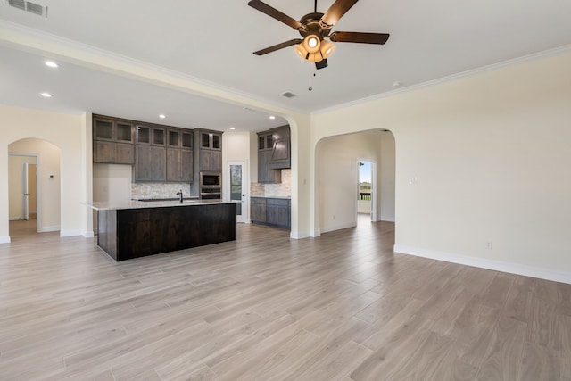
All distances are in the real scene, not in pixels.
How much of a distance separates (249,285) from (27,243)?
18.0 feet

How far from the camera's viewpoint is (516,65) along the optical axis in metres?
3.66

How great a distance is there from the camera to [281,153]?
7.44 m

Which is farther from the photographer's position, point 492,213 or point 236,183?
point 236,183

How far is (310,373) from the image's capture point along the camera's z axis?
1.79 m

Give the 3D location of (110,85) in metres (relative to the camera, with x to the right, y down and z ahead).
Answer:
(-2.99, -1.79, 4.47)

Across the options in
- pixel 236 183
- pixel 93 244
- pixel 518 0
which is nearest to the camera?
pixel 518 0

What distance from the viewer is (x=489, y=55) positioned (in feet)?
11.5

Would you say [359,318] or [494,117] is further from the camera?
[494,117]

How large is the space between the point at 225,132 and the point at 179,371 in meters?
7.62

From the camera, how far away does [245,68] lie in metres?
3.85

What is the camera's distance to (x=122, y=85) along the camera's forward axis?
447 centimetres

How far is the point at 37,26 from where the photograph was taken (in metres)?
2.83

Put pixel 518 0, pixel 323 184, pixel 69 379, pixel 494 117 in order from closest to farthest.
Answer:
pixel 69 379, pixel 518 0, pixel 494 117, pixel 323 184

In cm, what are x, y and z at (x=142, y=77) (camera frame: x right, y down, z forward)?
(-202, -160, 371)

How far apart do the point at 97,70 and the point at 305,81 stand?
2999 mm

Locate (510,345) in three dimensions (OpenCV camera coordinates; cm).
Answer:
(180, 124, 210)

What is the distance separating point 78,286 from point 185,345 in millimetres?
2099

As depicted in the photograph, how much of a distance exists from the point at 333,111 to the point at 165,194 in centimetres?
558

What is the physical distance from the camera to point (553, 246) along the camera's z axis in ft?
11.4

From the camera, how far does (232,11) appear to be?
2.60 meters

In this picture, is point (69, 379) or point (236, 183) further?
point (236, 183)

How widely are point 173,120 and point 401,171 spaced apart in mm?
5815
